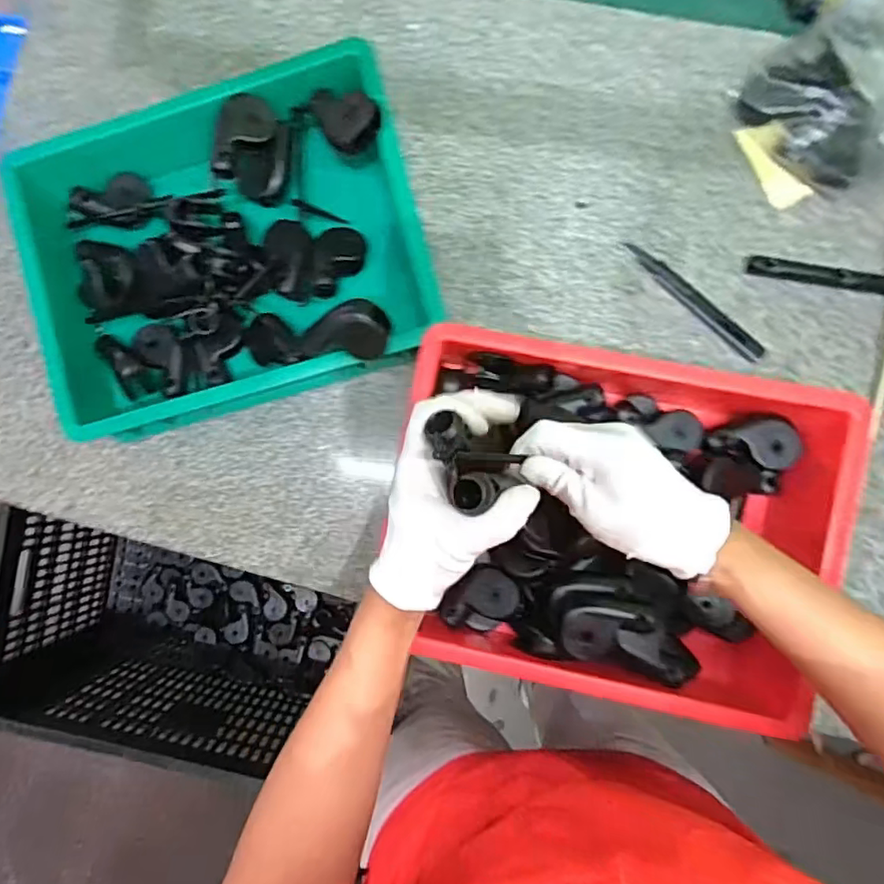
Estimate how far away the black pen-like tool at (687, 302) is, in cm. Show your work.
Edges: (625, 243), (761, 360)
True span across the view ≈ 16.2 cm
Span in the image = √((761 − 625)² + (360 − 243)²) = 179 px
Focal length ≈ 590 px
Depth = focal length × true span / span in the image = 590 × 16.2 / 179 = 53.4 cm
